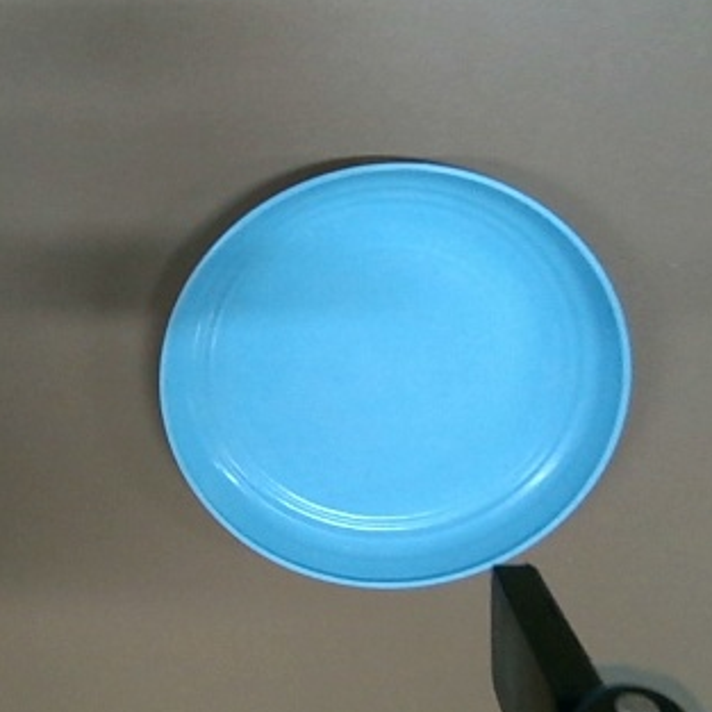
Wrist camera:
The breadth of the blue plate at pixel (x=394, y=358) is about 19.4 centimetres.
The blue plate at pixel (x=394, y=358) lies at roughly 38.3 centimetres from the camera.
